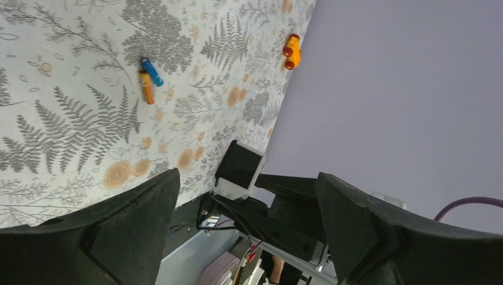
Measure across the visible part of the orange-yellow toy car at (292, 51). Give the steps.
Physical span ≈ 10.3 cm
Endpoints: (292, 34), (292, 69)
Span in pixels = 69 − 34 = 35 px
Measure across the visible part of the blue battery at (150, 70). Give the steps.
Physical span ≈ 4.0 cm
Endpoints: (142, 57), (160, 85)
Span in pixels = √((160 − 142)² + (85 − 57)²) = 33 px
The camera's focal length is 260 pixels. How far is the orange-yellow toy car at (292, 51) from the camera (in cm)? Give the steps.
Depth = focal length × physical span ÷ span in pixels = 260 × 10.3 ÷ 35 = 76.5 cm
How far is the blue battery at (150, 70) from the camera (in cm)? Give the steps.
Depth = focal length × physical span ÷ span in pixels = 260 × 4.0 ÷ 33 = 31.5 cm
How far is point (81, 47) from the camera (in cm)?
23.7
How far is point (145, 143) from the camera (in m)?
0.361
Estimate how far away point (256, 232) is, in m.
0.291
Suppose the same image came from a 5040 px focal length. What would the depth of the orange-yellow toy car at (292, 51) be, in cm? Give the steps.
Depth = focal length × physical span ÷ span in pixels = 5040 × 10.3 ÷ 35 = 1483.2 cm
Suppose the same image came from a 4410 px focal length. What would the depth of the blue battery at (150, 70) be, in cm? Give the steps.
Depth = focal length × physical span ÷ span in pixels = 4410 × 4.0 ÷ 33 = 534.5 cm
